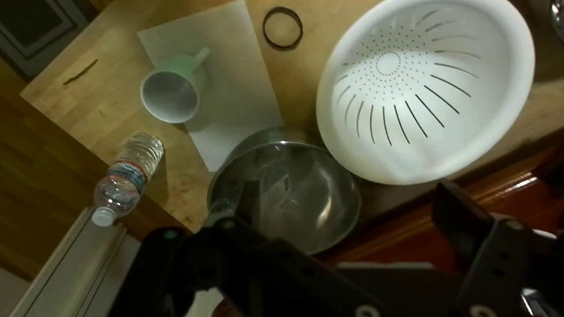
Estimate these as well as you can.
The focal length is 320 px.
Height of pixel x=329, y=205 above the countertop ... 7.3 cm
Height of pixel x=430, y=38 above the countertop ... 2.0 cm
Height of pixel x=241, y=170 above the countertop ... 6.4 cm
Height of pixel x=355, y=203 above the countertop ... 11.7 cm
